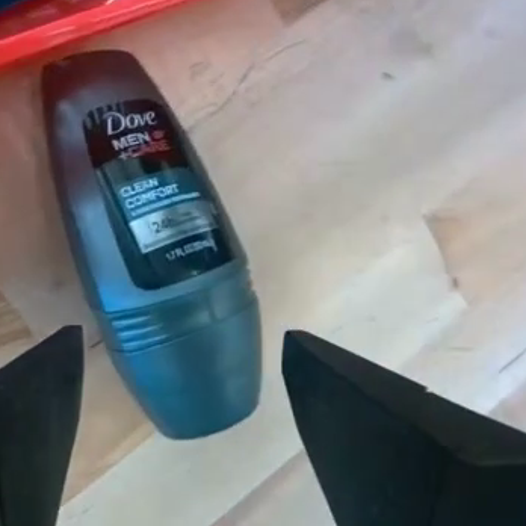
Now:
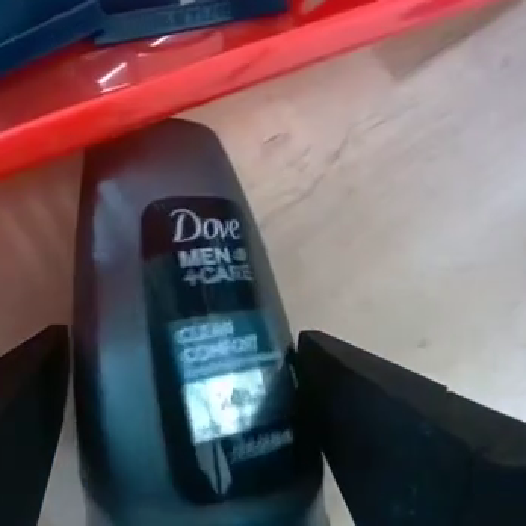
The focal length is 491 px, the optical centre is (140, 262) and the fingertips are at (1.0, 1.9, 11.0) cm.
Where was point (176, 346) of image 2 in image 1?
[121, 198]
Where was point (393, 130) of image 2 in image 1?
[285, 60]
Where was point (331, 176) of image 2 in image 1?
[240, 93]
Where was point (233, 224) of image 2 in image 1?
[150, 115]
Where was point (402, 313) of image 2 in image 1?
[293, 195]
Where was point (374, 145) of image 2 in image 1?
[271, 71]
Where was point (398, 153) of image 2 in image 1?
[289, 77]
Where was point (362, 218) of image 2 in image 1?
[263, 124]
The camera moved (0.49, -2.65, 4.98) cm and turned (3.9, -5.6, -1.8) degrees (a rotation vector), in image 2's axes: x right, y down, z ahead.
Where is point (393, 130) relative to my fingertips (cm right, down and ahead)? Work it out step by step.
Match in image 1: (285, 60)
Lens distortion: small
With the camera's turn undone = (285, 60) rotated by (-3.9, 5.6, 1.8) degrees = (340, 97)
Parallax in x = 340 - 393 = -53 px
Pixels from centre = 340 - 140 = 200 px
Depth = (focal length * move right - pixels from centre * move ahead) / parallax = (491 * 0.49 - 200 * 4.98) / (-53) = (240.59 - 996) / (-53) = -755.41 / (-53) = 14.3 cm
Right of the camera = (x - centre x) * depth / focal length = (393 - 140) * 14.3 / 491 = 7.4 cm
Down from the camera = (y - centre y) * depth / focal length = (130 - 262) * 14.3 / 491 = -3.8 cm
From the fingertips = (right, down, depth) - fingertips = (7.4, -3.8, 14.3) - (1.0, 1.9, 11.0) = (6.4, -5.7, 3.3) cm
Would the fingertips close on that exact spot? no
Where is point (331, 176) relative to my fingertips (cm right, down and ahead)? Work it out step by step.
Match in image 1: (240, 93)
Lens distortion: small
With the camera's turn undone = (240, 93) rotated by (-3.9, 5.6, 1.8) degrees = (293, 130)
Parallax in y = 130 - 176 = -46 px
Pixels from centre = 130 - 262 = -132 px
Depth = (focal length * move down - pixels from centre * move ahead) / parallax = (491 * (-2.65) - (-132) * 4.98) / (-46) = (-1301.15 - (-657.36)) / (-46) = -643.79 / (-46) = 14.0 cm
Right of the camera = (x - centre x) * depth / focal length = (331 - 140) * 14.0 / 491 = 5.4 cm
Down from the camera = (y - centre y) * depth / focal length = (176 - 262) * 14.0 / 491 = -2.5 cm
From the fingertips = (right, down, depth) - fingertips = (5.4, -2.5, 14.0) - (1.0, 1.9, 11.0) = (4.4, -4.4, 3.0) cm
Would the fingertips close on that exact spot? no
